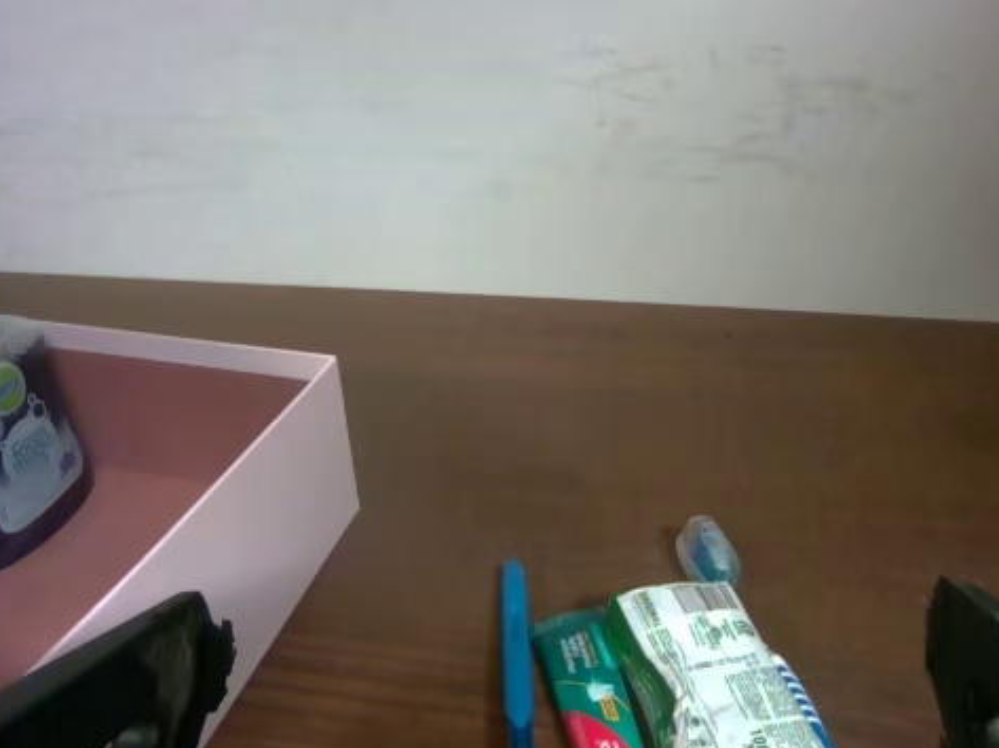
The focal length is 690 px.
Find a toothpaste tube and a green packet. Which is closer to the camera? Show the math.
Toothpaste tube: at (577, 658), depth: about 27.4 cm
Green packet: at (723, 698), depth: about 23.9 cm
Comparison: 23.9 < 27.4
Answer: green packet
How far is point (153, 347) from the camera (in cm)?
33.7
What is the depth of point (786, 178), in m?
0.556
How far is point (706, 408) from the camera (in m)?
0.468
